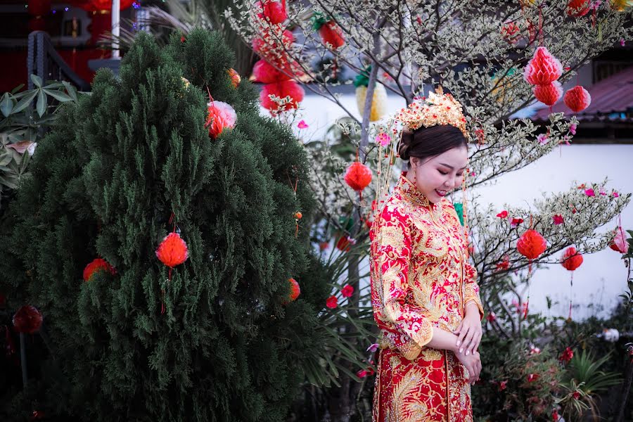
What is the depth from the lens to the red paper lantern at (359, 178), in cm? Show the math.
Edges: (367, 166), (348, 186)
True size across the view ~ 14.5 cm
Size in the image = sqrt((367 - 348)**2 + (186 - 166)**2) = 28 px
Focal length ~ 590 px
Depth = focal length * true size / size in the image = 590 * 14.5 / 28 = 305.5 cm
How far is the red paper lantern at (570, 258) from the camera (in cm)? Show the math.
Edges: (579, 251), (563, 267)
True size across the view ~ 13.7 cm
Size in the image = sqrt((579 - 563)**2 + (267 - 251)**2) = 23 px
Depth = focal length * true size / size in the image = 590 * 13.7 / 23 = 351.4 cm
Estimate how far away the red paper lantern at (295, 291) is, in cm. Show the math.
Edges: (292, 278), (293, 301)
True size across the view ~ 9.6 cm
Size in the image = sqrt((293 - 292)**2 + (301 - 278)**2) = 23 px
Depth = focal length * true size / size in the image = 590 * 9.6 / 23 = 246.3 cm
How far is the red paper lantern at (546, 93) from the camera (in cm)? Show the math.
Edges: (533, 92), (562, 92)
True size across the view ~ 14.3 cm
Size in the image = 562 - 533 = 29 px
Depth = focal length * true size / size in the image = 590 * 14.3 / 29 = 290.9 cm
